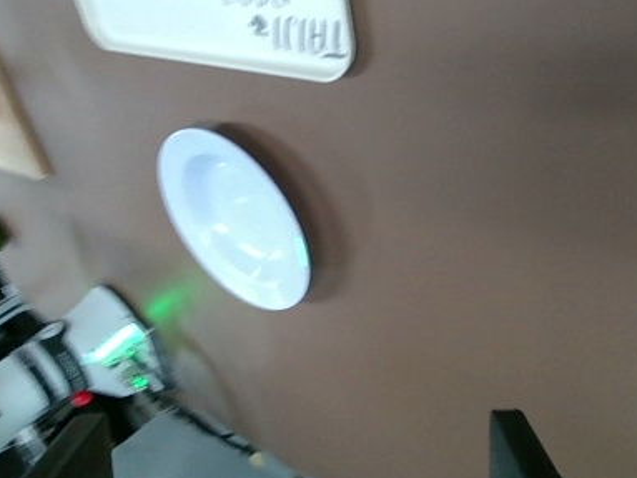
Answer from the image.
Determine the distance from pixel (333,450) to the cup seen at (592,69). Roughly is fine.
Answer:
No cup in view, so I can't say.
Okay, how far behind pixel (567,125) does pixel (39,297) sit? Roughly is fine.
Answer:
45 inches.
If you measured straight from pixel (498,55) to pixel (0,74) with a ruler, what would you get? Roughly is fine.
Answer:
33 inches.
